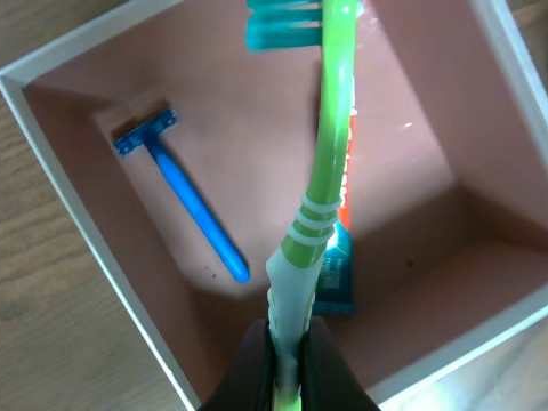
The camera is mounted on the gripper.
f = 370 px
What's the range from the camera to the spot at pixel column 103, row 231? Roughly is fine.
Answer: The spot at pixel column 103, row 231 sits about 15 centimeters away.
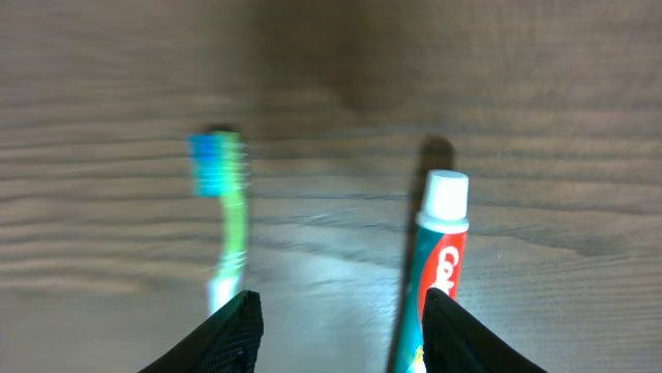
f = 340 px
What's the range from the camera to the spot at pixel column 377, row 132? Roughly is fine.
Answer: The spot at pixel column 377, row 132 sits about 16 centimeters away.
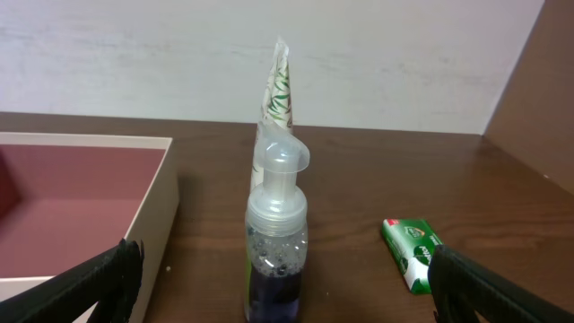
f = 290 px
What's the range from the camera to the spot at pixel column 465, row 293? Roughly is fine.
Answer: The spot at pixel column 465, row 293 sits about 8 centimeters away.
